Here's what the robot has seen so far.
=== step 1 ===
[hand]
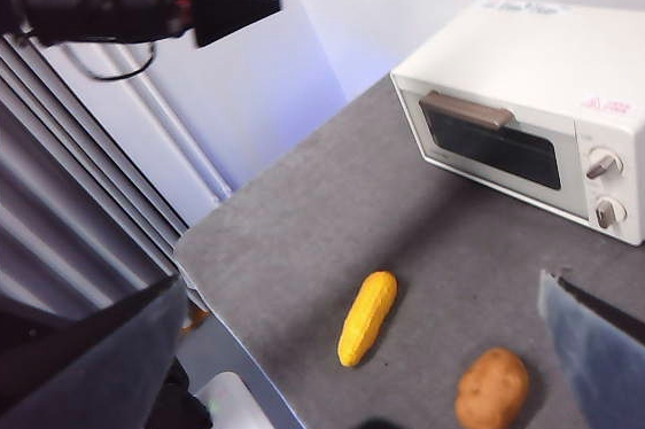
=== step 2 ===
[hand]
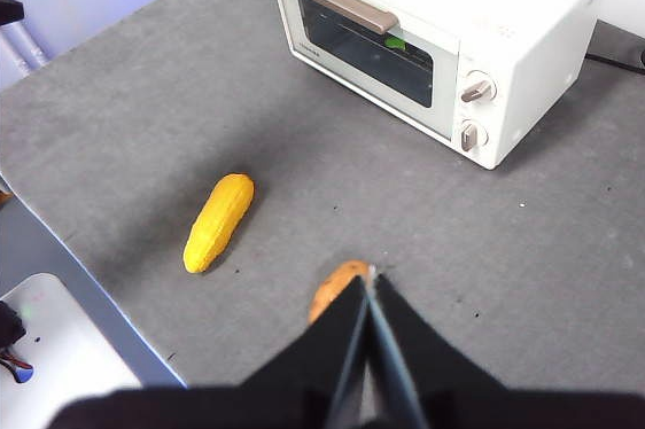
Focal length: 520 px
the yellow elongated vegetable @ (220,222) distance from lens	60 centimetres.
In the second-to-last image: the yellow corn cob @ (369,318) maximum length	13 centimetres.
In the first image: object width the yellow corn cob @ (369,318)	5 centimetres.
